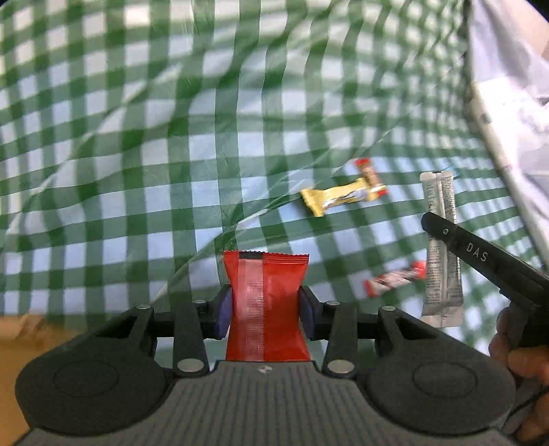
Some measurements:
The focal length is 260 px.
> what's the real distance the surface at (339, 441) to the surface at (288, 167)
Answer in cm.
31.4 centimetres
> Please report the distance between the lens and the surface at (288, 167). Answer in cm.
32.4 centimetres
> camera to the surface at (158, 403) distance pls
Answer in cm.
4.3 centimetres
> Assess if the surface at (339, 441) is at a larger distance from the camera than the surface at (319, 72). (Y/N)
N
> How far does the camera sit from the surface at (334, 345)? Answer in cm.
6.9 centimetres
